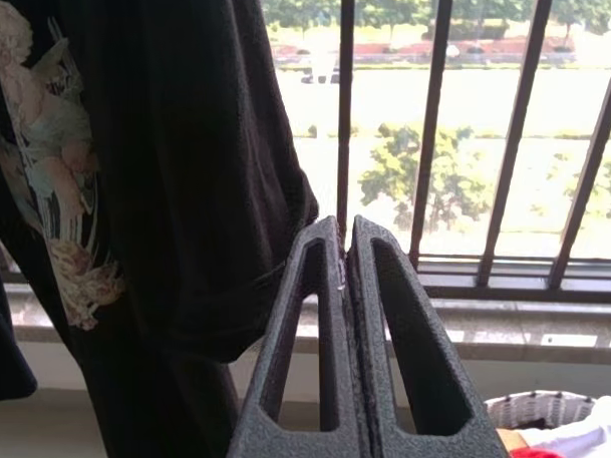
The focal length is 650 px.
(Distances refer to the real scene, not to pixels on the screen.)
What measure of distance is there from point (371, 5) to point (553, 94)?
0.975 ft

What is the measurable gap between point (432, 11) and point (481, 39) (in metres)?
0.081

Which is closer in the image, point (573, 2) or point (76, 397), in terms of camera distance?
point (573, 2)

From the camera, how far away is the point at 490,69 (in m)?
0.937

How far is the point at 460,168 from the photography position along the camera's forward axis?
3.444ft

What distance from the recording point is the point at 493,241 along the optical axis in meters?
1.095

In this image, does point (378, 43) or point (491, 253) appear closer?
point (378, 43)

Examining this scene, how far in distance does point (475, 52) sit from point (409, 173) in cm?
21.8

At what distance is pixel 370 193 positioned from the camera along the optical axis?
1.092 meters

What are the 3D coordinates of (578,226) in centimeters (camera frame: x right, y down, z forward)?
(44.2, -0.3, 107.6)

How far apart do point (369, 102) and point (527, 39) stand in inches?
9.04

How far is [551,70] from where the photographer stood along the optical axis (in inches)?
36.88

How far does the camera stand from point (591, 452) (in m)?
0.887

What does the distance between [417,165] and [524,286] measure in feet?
1.022

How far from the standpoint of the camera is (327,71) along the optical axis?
3.111ft

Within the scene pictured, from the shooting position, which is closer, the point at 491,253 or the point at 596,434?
the point at 596,434

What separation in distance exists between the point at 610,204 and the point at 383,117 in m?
0.416

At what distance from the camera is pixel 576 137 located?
1004mm

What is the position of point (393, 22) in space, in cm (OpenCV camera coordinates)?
(11.7, -27.8, 90.0)

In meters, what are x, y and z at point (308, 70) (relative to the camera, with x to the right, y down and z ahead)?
(0.002, -0.228, 0.952)

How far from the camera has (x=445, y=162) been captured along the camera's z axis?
104.5cm
